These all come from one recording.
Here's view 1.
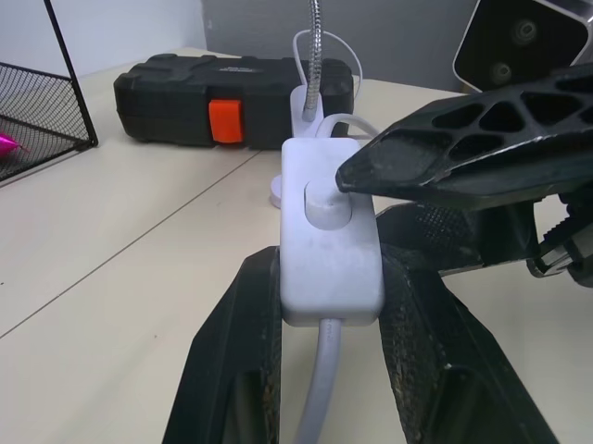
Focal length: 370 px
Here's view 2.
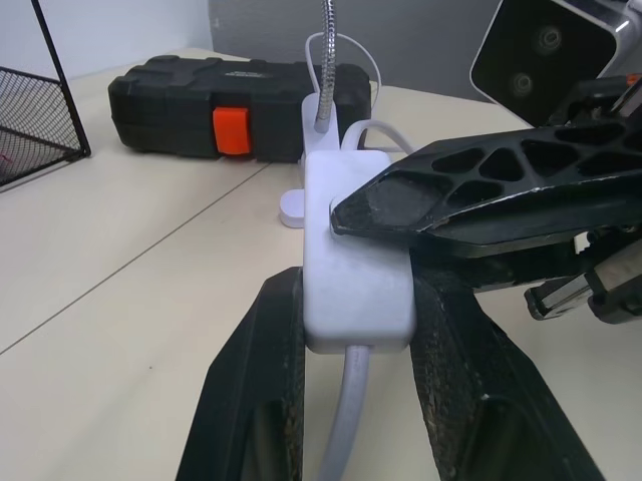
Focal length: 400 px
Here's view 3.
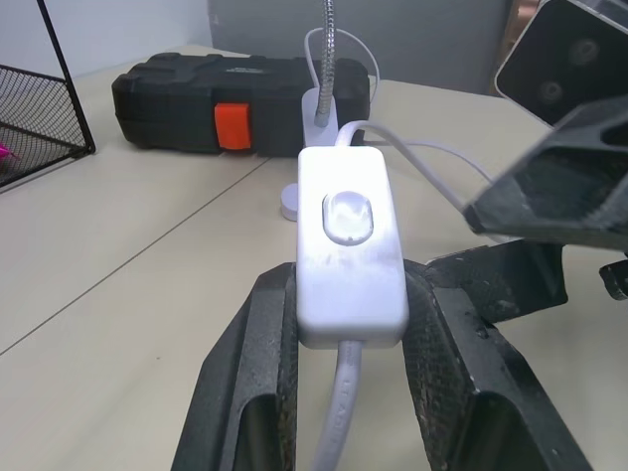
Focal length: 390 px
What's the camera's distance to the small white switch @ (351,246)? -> about 8.4 cm
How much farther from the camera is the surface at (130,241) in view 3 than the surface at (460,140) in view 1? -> 20.3 cm
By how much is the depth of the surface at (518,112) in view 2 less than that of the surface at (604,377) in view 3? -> 4.6 cm
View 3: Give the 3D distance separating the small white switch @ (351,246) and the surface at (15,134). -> about 46.8 cm
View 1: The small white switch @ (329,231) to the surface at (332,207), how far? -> about 0.6 cm
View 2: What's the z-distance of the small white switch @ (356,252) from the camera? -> about 8.4 cm
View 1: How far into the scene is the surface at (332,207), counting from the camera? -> about 8.2 cm
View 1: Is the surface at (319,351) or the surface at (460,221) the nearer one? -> the surface at (319,351)
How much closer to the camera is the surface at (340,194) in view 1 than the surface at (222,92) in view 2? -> 25.5 cm
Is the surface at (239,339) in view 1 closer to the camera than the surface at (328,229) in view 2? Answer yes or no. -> yes
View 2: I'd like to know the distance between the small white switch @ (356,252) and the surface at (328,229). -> about 0.8 cm
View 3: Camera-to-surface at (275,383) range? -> about 6.1 cm
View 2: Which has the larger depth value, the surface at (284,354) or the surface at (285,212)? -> the surface at (285,212)
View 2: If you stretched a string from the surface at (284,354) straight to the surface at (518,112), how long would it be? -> about 13.1 cm
